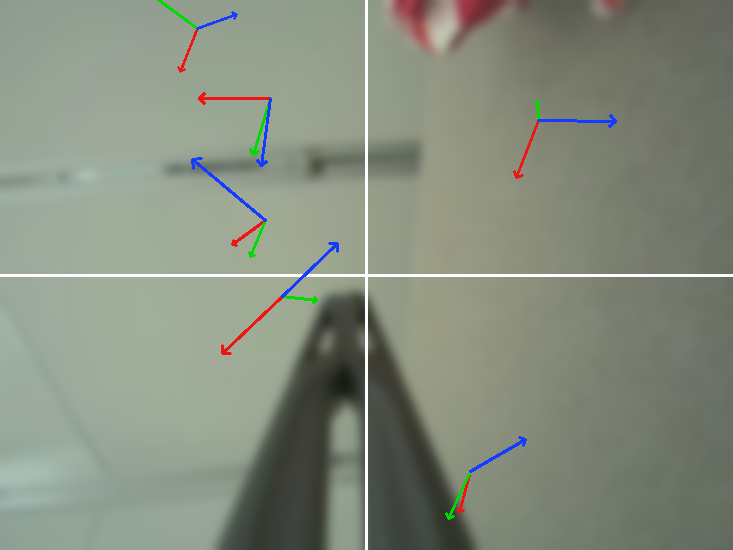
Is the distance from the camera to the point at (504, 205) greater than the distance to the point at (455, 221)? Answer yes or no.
No.
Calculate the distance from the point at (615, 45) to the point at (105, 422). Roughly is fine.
~54in.
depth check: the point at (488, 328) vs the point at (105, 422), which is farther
The point at (105, 422).
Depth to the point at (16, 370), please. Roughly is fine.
~35in.
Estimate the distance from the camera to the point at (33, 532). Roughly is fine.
~43in.
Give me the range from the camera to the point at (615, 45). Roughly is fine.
~6in.
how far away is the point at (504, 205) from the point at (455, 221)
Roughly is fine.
~3in.
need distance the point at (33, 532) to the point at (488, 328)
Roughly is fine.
~65in.
